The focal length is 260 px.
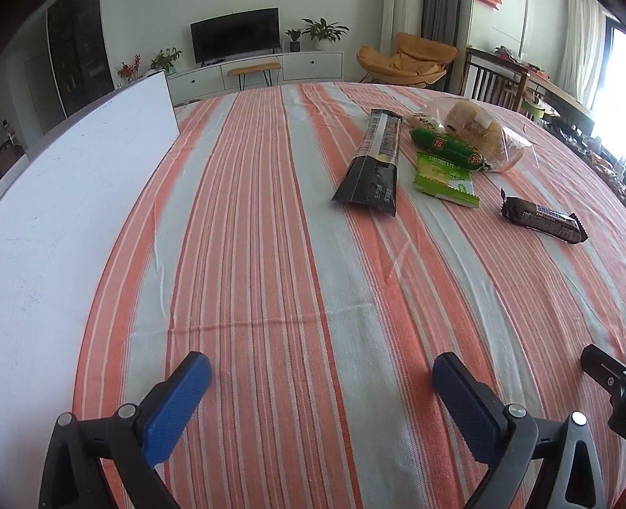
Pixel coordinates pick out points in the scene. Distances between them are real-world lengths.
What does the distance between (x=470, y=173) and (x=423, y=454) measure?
8.90 inches

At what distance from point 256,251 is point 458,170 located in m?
0.184

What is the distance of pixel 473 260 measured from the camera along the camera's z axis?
0.474 ft

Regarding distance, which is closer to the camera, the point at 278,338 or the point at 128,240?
the point at 278,338

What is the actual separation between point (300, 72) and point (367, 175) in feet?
8.720

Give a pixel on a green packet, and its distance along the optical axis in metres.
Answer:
(444, 180), 0.187 metres

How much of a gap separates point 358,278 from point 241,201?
0.105 meters

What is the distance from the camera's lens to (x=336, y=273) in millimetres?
140

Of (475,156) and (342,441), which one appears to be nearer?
(342,441)

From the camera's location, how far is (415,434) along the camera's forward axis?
0.084m

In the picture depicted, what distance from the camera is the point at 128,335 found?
0.381 ft

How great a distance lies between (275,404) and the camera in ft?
0.315

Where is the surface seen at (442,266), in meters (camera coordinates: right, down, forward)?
(0.077, 0.006, 0.142)

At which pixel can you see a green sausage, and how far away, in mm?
[446, 148], 207 mm

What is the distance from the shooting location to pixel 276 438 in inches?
3.39

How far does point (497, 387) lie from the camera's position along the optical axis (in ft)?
0.301

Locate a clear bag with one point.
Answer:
(483, 130)

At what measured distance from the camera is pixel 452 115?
0.695ft

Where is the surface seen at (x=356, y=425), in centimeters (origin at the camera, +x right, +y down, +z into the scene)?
(1.7, 6.9, 8.9)

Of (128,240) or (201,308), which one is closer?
(201,308)

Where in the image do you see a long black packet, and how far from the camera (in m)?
[374,165], 0.193 m
